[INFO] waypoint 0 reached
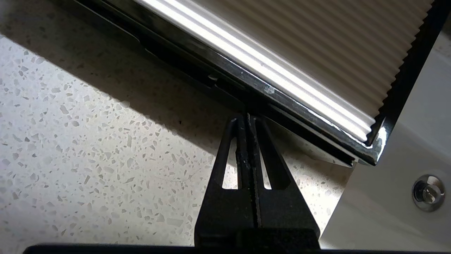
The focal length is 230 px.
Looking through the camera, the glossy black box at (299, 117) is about 10 cm away.
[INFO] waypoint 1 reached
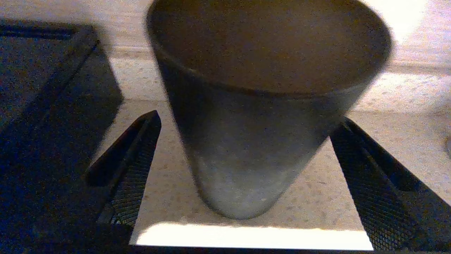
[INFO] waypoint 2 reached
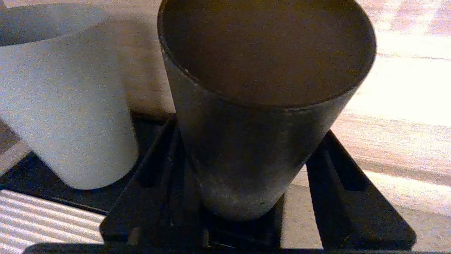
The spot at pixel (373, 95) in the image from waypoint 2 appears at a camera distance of 19 cm.
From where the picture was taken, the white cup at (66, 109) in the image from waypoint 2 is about 12 cm away.
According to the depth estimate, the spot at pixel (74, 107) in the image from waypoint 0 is 16 cm from the camera.
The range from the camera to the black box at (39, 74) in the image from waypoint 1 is 13 cm.
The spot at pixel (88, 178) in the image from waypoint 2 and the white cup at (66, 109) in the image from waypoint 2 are 6 cm apart.
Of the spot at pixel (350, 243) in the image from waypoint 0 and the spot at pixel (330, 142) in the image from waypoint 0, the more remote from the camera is the spot at pixel (350, 243) in the image from waypoint 0.
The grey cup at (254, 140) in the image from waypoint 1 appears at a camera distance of 7 cm.
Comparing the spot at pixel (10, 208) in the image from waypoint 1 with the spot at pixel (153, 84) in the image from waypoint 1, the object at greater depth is the spot at pixel (153, 84) in the image from waypoint 1.
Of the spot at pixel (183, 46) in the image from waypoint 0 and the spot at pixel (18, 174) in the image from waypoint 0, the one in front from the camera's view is the spot at pixel (183, 46) in the image from waypoint 0.
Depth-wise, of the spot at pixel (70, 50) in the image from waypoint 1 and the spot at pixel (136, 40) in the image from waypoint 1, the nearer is the spot at pixel (70, 50) in the image from waypoint 1.
